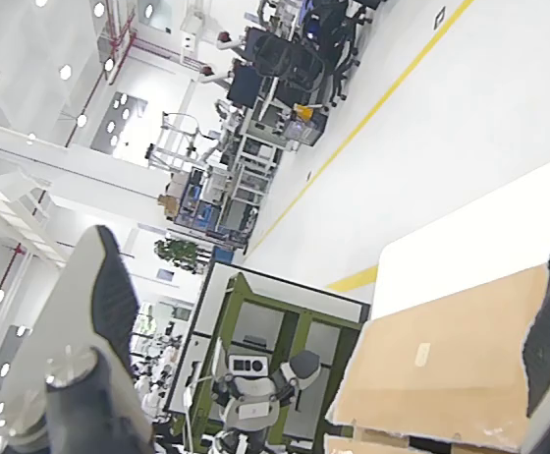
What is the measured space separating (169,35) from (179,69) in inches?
21.21

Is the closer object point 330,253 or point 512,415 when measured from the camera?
point 512,415

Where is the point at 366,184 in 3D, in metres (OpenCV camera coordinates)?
(0.595, -0.295, 3.172)

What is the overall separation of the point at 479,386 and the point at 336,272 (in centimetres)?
290.1

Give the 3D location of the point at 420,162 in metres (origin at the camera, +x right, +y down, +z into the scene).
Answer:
(0.764, -0.351, 2.462)

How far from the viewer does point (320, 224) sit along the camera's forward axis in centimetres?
390.8

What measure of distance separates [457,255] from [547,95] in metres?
1.234

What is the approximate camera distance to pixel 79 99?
6580 mm

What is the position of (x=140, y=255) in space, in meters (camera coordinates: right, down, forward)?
(-1.831, 0.361, 6.686)

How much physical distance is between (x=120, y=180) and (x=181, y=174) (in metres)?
0.752

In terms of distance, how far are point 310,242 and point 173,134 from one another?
3.107m

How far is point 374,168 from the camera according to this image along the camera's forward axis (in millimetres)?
3121

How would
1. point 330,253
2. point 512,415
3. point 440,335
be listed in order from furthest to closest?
point 330,253, point 440,335, point 512,415

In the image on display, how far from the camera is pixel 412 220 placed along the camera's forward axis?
7.652 feet

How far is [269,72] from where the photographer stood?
14.670ft

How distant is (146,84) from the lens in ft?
21.186

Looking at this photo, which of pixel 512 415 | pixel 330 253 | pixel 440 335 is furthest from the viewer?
pixel 330 253

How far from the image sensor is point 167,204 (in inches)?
245.32

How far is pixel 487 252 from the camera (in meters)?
0.607

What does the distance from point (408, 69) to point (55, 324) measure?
331.0 centimetres

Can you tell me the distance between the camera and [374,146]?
128.38 inches

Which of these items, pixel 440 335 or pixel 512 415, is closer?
pixel 512 415
